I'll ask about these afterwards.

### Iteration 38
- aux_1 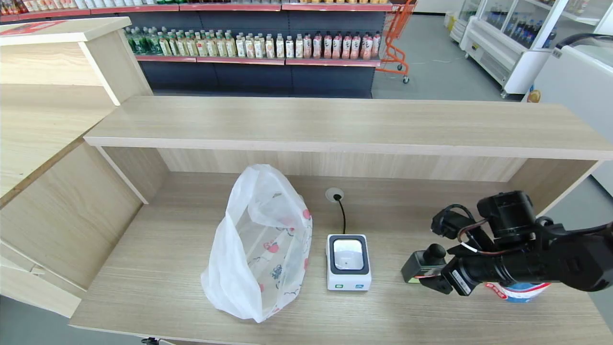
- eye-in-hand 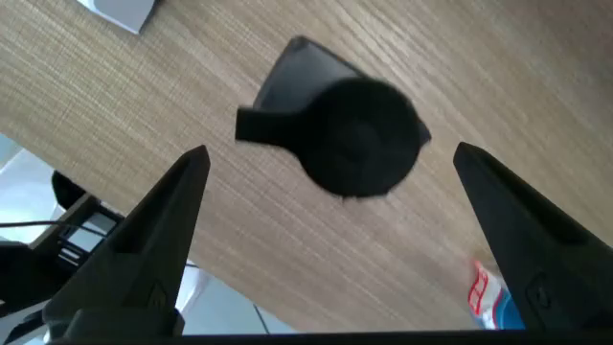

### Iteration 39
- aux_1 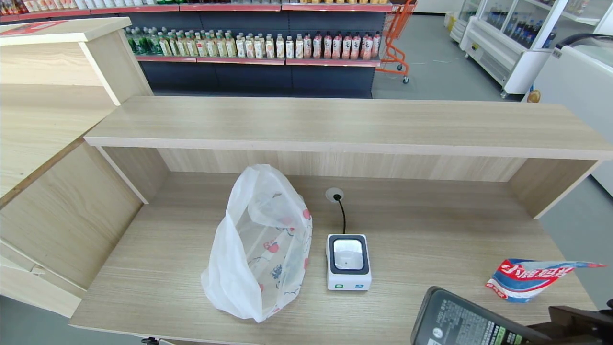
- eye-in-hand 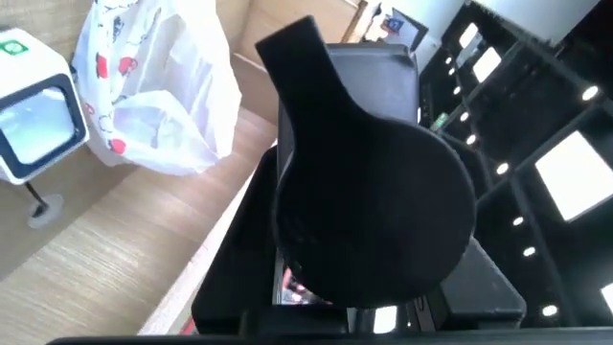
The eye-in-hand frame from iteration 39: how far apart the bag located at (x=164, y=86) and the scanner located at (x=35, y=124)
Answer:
Around 11.2 inches.
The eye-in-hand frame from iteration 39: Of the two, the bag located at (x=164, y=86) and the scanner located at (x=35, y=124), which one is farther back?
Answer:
Probably the bag.
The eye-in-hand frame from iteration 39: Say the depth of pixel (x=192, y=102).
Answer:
Somewhere near 22.2 inches.
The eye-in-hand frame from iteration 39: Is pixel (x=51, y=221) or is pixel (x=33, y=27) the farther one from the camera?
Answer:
Pixel (x=51, y=221) is deeper.
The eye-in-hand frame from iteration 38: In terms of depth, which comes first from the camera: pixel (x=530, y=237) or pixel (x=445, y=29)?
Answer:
That would be pixel (x=530, y=237).
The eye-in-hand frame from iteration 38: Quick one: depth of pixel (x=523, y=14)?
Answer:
7.6 inches, roughly.
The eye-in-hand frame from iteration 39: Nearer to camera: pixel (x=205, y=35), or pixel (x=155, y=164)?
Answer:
It looks like pixel (x=205, y=35) is nearer.
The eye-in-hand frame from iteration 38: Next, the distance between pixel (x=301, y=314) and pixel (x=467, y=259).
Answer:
Approximately 5.2 inches.
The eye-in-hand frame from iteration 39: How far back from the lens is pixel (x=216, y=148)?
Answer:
Depth: 22.4 inches.
